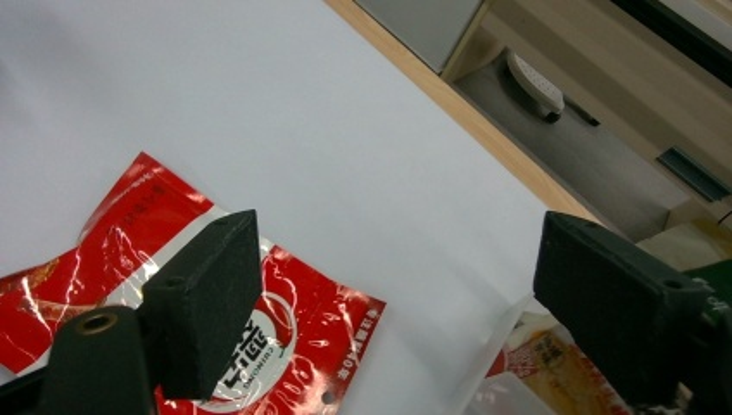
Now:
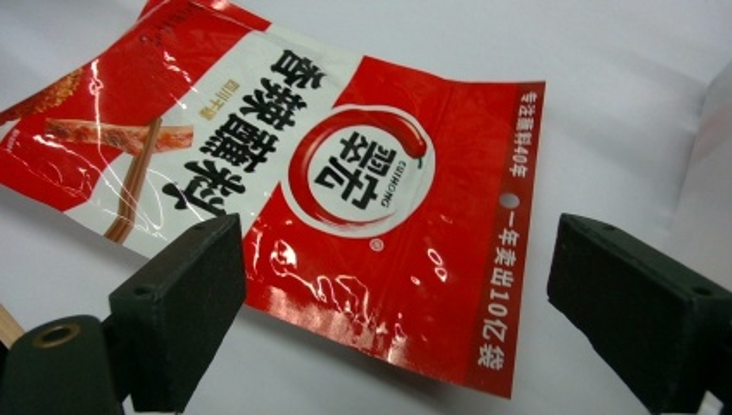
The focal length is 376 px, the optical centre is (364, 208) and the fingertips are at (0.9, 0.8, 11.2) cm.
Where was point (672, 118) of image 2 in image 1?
[476, 330]
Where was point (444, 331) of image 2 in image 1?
out of view
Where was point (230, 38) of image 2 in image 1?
[180, 223]
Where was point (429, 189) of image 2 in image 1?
[279, 378]
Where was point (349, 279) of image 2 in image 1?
out of view
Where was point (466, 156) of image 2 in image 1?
[315, 353]
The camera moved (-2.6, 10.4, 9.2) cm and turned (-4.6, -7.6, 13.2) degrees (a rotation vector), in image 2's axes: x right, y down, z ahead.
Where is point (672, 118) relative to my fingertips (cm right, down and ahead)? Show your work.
Same point in image 1: (476, 330)
Lens distortion: small
Without the rotation = (476, 330) rotated by (4.6, 7.6, -13.2) degrees = (552, 268)
Shift in y = 268 - 118 = 150 px
Pixels from centre = 268 - 208 = 60 px
Depth = (focal length * move down - pixels from centre * move ahead) / shift = (376 * 10.4 - 60 * 9.2) / 150 = (3910.4 - 552) / 150 = 3358.4 / 150 = 22.4 cm
Right of the camera ~ 18.6 cm
Down from the camera ~ -5.4 cm
Offset = (right, down, depth) - fingertips = (18.6, -5.4, 22.4) - (0.9, 0.8, 11.2) = (17.7, -6.2, 11.2) cm
Between the fingers? no
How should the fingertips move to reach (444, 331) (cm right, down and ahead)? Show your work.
Same point in image 1: out of view, so can't triangulate
Depth by eye ~ 12.3 cm
Right of the camera = (x - centre x) * depth / focal length = (444 - 364) * 12.3 / 376 = 2.6 cm
Down from the camera = (y - centre y) * depth / focal length = (331 - 208) * 12.3 / 376 = 4.0 cm
Offset = (right, down, depth) - fingertips = (2.6, 4.0, 12.3) - (0.9, 0.8, 11.2) = (1.7, 3.2, 1.1) cm
Between the fingers? no
